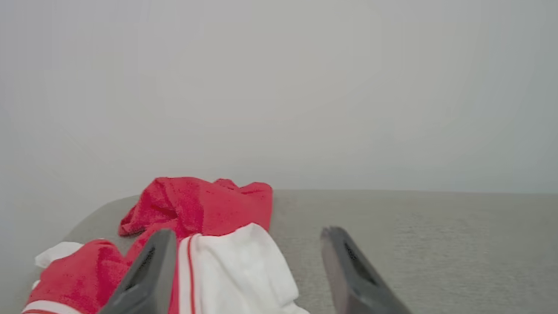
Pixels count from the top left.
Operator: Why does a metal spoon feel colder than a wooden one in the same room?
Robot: Metal conducts heat away from your hand faster than wood does.
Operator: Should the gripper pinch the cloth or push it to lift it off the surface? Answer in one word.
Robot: Pinch
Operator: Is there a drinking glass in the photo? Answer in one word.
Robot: No
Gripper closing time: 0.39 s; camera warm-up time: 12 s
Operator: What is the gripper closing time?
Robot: 0.39 s
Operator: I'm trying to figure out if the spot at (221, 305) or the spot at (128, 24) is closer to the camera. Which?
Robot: spot at (221, 305)
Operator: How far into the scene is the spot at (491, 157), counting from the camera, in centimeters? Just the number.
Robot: 58.8
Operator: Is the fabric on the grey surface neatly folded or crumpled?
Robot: The fabric is crumpled in a loose heap.
